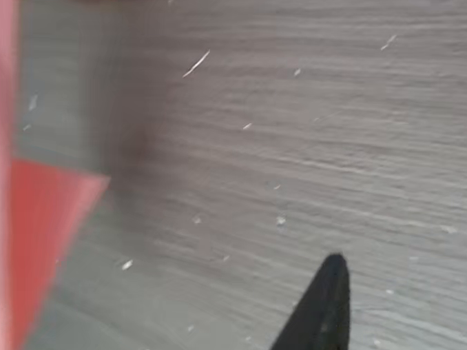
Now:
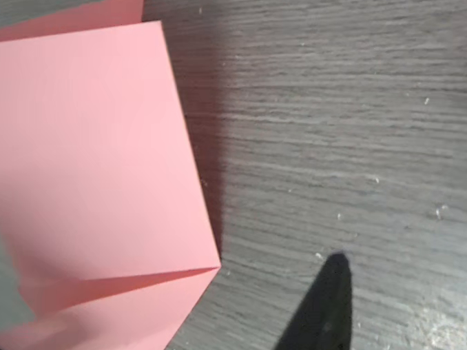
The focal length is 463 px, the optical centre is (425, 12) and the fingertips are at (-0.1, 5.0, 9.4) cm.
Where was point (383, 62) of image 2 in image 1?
[465, 137]
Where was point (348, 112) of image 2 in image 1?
[430, 173]
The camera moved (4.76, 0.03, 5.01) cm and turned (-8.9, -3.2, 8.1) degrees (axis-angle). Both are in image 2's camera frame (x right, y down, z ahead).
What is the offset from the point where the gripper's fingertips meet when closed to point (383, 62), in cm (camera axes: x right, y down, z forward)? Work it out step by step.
Same point in image 1: (465, 137)
Lens distortion: small
Without the rotation = (465, 137) rotated by (8.9, 3.2, -8.1) degrees = (502, 55)
Shift in x = 502 - 383 = 119 px
Pixels from centre = 502 - 425 = 77 px
Depth = (focal length · move right - pixels from centre · move ahead) / shift = (463 · 4.76 - 77 · 5.01) / 119 = (2203.88 - 385.77) / 119 = 1818.11 / 119 = 15.3 cm
Right of the camera = (x - centre x) · depth / focal length = (383 - 425) · 15.3 / 463 = -1.4 cm
Down from the camera = (y - centre y) · depth / focal length = (62 - 12) · 15.3 / 463 = 1.7 cm
Offset = (right, down, depth) - fingertips = (-1.4, 1.7, 15.3) - (-0.1, 5.0, 9.4) = (-1.3, -3.3, 5.9) cm
Between the fingers? no
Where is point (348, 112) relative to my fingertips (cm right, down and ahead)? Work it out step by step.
Same point in image 1: (430, 173)
Lens distortion: small
Without the rotation = (430, 173) rotated by (8.9, 3.2, -8.1) degrees = (472, 93)
Shift in x = 472 - 348 = 124 px
Pixels from centre = 472 - 425 = 47 px
Depth = (focal length · move right - pixels from centre · move ahead) / shift = (463 · 4.76 - 47 · 5.01) / 124 = (2203.88 - 235.47) / 124 = 1968.41 / 124 = 15.9 cm
Right of the camera ≈ -2.6 cm
Down from the camera ≈ 3.2 cm
Offset = (right, down, depth) - fingertips = (-2.6, 3.2, 15.9) - (-0.1, 5.0, 9.4) = (-2.5, -1.8, 6.5) cm
Between the fingers? no
